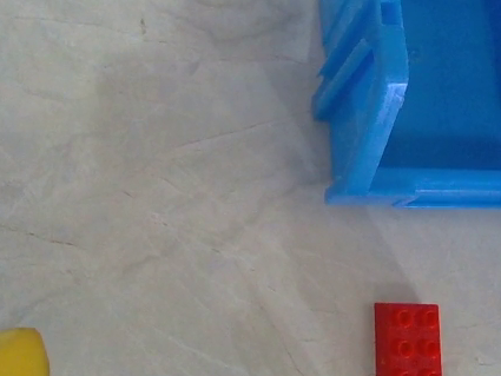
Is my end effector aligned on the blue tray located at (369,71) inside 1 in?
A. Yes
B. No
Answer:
B
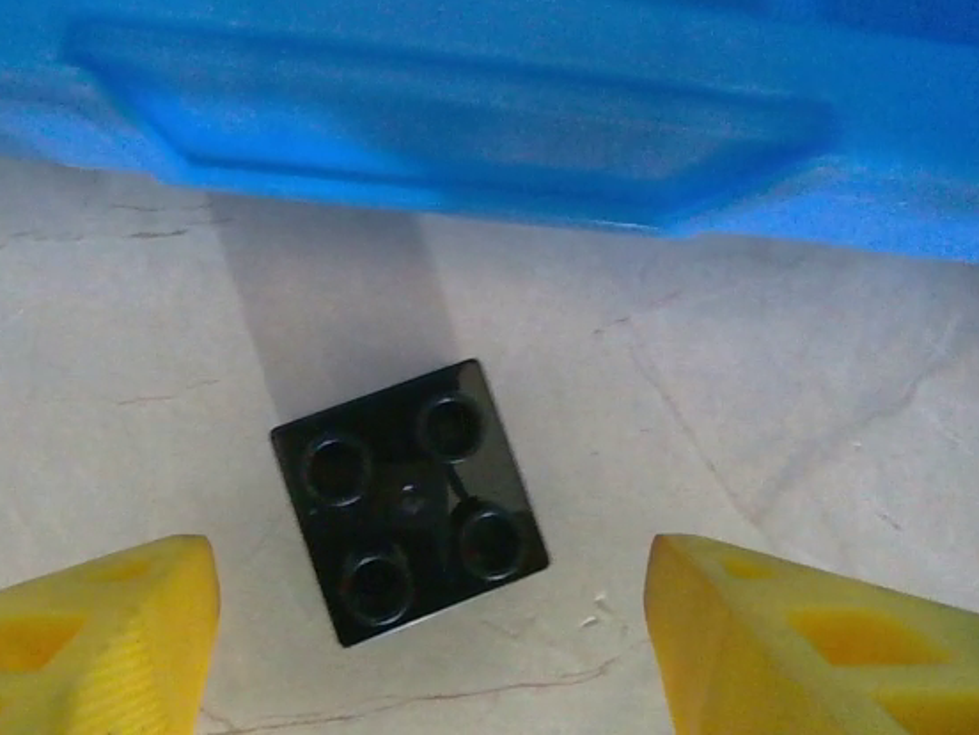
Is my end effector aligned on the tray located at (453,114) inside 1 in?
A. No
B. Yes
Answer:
A
